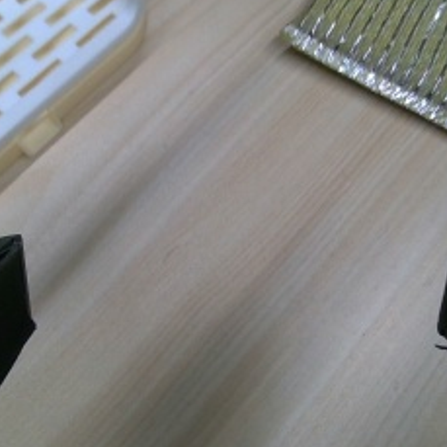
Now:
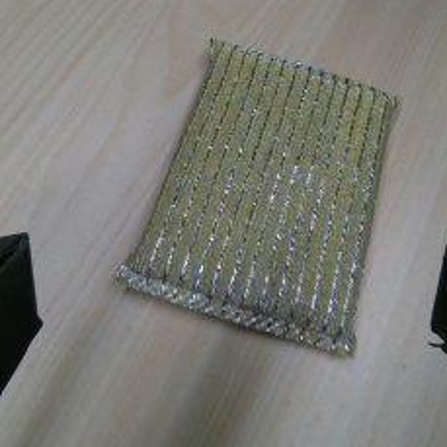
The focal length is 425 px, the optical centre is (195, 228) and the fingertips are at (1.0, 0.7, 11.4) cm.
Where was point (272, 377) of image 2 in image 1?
[391, 153]
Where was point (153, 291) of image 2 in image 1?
[310, 50]
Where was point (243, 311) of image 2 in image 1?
[386, 81]
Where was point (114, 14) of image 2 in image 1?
out of view
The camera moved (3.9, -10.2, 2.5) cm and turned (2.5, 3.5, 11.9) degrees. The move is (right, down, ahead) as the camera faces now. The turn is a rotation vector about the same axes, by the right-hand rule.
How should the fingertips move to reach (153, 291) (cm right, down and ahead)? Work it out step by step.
Same point in image 1: (310, 50)
Lens distortion: small
Without the rotation = (310, 50) rotated by (-2.5, -3.5, -11.9) degrees = (245, 57)
Shift in y = 57 − 291 = -234 px
Pixels from centre = 57 − 228 = -171 px
Depth = (focal length × move down − pixels from centre × move ahead) / shift = (425 × (-10.2) − (-171) × 2.5) / (-234) = (-4335 − (-427.5)) / (-234) = -3907.5 / (-234) = 16.7 cm
Right of the camera = (x − centre x) × depth / focal length = (153 − 195) × 16.7 / 425 = -1.7 cm
Down from the camera = (y − centre y) × depth / focal length = (291 − 228) × 16.7 / 425 = 2.5 cm
Offset = (right, down, depth) − fingertips = (-1.7, 2.5, 16.7) − (1.0, 0.7, 11.4) = (-2.7, 1.8, 5.3) cm
If I closed now, would that point be between the fingertips? no
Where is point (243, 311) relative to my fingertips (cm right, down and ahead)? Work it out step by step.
Same point in image 1: (386, 81)
Lens distortion: small
Without the rotation = (386, 81) rotated by (-2.5, -3.5, -11.9) degrees = (322, 72)
Shift in y = 72 − 311 = -239 px
Pixels from centre = 72 − 228 = -156 px
Depth = (focal length × move down − pixels from centre × move ahead) / shift = (425 × (-10.2) − (-156) × 2.5) / (-239) = (-4335 − (-390)) / (-239) = -3945 / (-239) = 16.5 cm
Right of the camera = (x − centre x) × depth / focal length = (243 − 195) × 16.5 / 425 = 1.9 cm
Down from the camera = (y − centre y) × depth / focal length = (311 − 228) × 16.5 / 425 = 3.2 cm
Offset = (right, down, depth) − fingertips = (1.9, 3.2, 16.5) − (1.0, 0.7, 11.4) = (0.9, 2.5, 5.1) cm
If I closed now, would that point be between the fingertips? no
